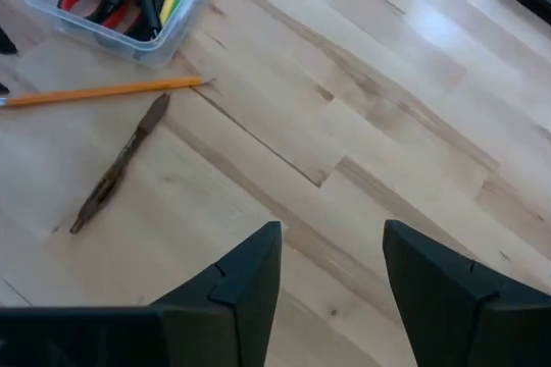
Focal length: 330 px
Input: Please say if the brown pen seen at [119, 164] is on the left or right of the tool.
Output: Hmm, left.
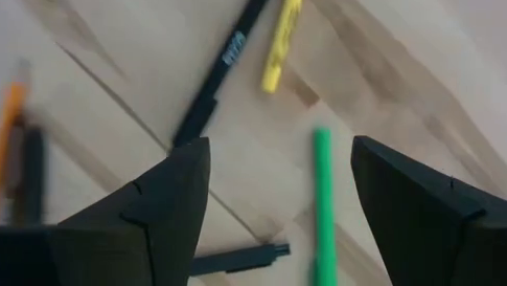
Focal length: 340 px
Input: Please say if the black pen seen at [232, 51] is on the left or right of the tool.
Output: Hmm, left.
